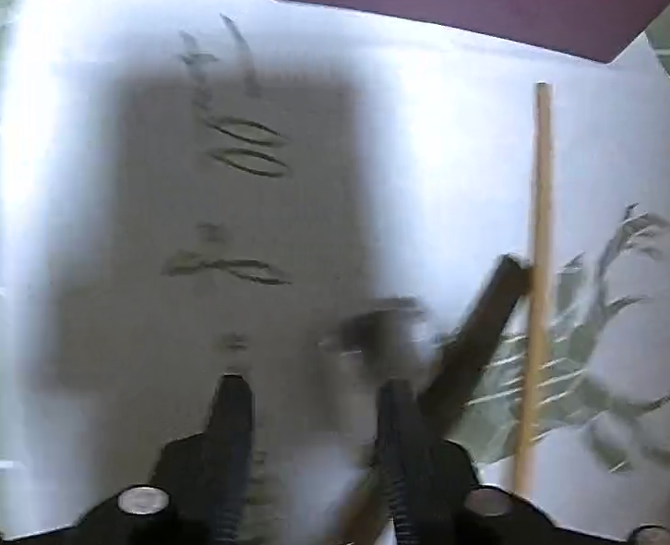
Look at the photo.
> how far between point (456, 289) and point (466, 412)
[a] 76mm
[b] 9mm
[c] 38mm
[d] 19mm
[c]
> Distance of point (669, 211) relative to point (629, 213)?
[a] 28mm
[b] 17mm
[a]
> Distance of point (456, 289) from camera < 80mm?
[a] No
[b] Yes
[a]
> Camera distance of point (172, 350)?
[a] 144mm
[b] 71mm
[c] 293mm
[a]
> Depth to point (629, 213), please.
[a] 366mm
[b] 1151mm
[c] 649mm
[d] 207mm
[d]
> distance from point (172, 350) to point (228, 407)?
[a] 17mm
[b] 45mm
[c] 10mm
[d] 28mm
[b]
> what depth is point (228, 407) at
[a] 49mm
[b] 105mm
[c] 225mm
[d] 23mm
[b]
